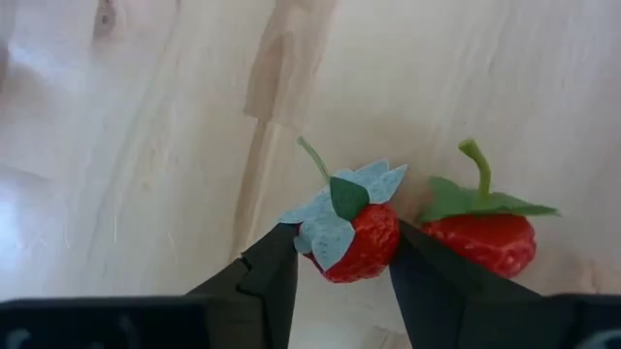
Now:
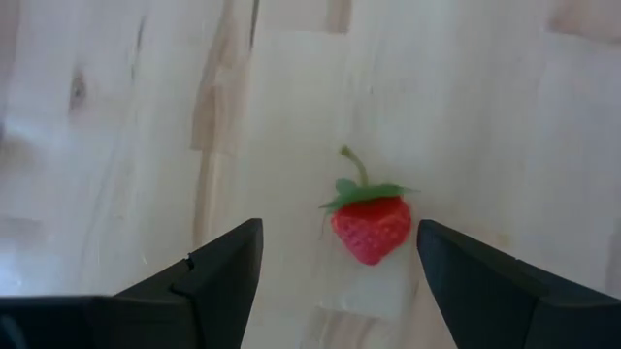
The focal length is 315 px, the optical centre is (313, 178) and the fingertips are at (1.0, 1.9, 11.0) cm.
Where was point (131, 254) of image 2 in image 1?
[155, 228]
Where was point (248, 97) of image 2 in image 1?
[327, 54]
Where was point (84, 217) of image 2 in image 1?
[101, 177]
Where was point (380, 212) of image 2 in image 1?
[503, 235]
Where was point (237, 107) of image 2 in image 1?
[310, 65]
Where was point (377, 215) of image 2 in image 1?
[500, 238]
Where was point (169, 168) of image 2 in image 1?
[213, 133]
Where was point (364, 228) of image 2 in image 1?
[483, 253]
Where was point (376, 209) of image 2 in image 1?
[497, 230]
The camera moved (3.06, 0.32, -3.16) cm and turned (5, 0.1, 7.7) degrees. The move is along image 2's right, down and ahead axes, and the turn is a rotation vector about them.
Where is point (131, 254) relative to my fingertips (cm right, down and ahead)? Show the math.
Same point in image 1: (155, 228)
Lens distortion: small
Corrected for the turn = (155, 228) rotated by (-5, -0.1, -7.7) degrees = (161, 278)
Disparity in x = 161 - 131 = 30 px
Pixels from centre = 161 - 313 = -152 px
Depth = (focal length * move right - pixels from centre * move ahead) / disparity = (315 * 3.06 - (-152) * (-3.16)) / 30 = (963.9 - 480.32) / 30 = 483.58 / 30 = 16.1 cm
Right of the camera = (x - centre x) * depth / focal length = (131 - 313) * 16.1 / 315 = -9.3 cm
Down from the camera = (y - centre y) * depth / focal length = (254 - 178) * 16.1 / 315 = 3.9 cm
From the fingertips = (right, down, depth) - fingertips = (-9.3, 3.9, 16.1) - (1.0, 1.9, 11.0) = (-10.3, 2.0, 5.1) cm
Between the fingers? no
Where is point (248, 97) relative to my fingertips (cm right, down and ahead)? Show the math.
Same point in image 1: (327, 54)
Lens distortion: small
Corrected for the turn = (327, 54) rotated by (-5, -0.1, -7.7) degrees = (312, 84)
Disparity in x = 312 - 248 = 64 px
Pixels from centre = 312 - 313 = -1 px
Depth = (focal length * move right - pixels from centre * move ahead) / disparity = (315 * 3.06 - (-1) * (-3.16)) / 64 = (963.9 - 3.16) / 64 = 960.74 / 64 = 15.0 cm
Right of the camera = (x - centre x) * depth / focal length = (248 - 313) * 15.0 / 315 = -3.1 cm
Down from the camera = (y - centre y) * depth / focal length = (97 - 178) * 15.0 / 315 = -3.9 cm
From the fingertips = (right, down, depth) - fingertips = (-3.1, -3.9, 15.0) - (1.0, 1.9, 11.0) = (-4.1, -5.8, 4.0) cm
Between the fingers? no
